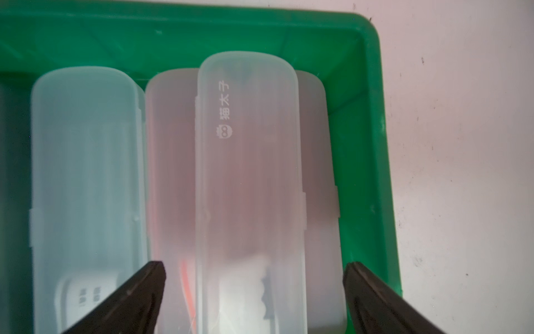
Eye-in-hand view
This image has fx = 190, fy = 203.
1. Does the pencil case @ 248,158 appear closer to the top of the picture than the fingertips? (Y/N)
Y.
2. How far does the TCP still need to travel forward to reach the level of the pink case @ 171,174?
Roughly 0.066 m.
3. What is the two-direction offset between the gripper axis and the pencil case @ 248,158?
Go 0.010 m left and 0.031 m up.
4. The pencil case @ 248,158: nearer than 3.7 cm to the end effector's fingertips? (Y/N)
N
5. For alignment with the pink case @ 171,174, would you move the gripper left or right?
Going by the photo, left.
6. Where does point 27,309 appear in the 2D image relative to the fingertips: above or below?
In the 2D image, point 27,309 is below the fingertips.
